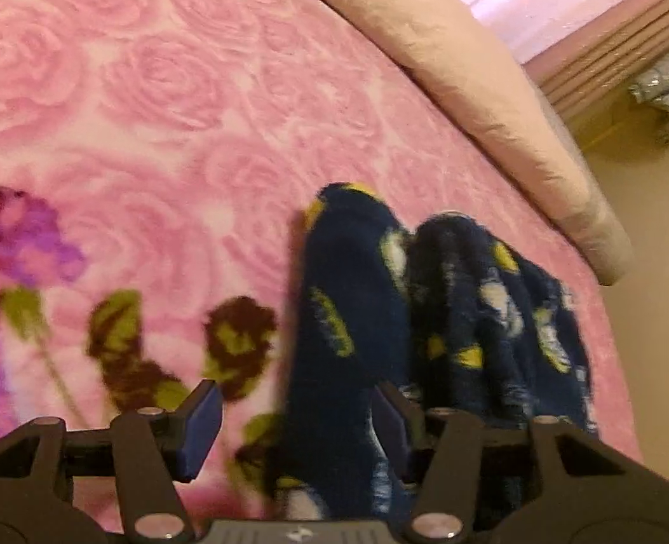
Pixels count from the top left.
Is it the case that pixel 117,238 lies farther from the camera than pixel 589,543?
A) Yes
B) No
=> A) Yes
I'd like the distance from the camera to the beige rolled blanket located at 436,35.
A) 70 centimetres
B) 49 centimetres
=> A) 70 centimetres
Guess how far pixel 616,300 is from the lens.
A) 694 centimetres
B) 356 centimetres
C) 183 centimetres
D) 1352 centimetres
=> C) 183 centimetres
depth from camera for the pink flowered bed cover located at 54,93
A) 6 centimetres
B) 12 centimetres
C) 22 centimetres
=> C) 22 centimetres
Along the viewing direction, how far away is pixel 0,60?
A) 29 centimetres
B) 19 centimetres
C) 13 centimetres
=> B) 19 centimetres
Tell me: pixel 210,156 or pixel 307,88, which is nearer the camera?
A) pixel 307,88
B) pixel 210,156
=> B) pixel 210,156
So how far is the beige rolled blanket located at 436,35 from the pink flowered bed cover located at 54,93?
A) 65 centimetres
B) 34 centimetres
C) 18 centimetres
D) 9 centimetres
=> A) 65 centimetres
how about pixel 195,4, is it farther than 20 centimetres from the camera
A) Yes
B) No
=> A) Yes
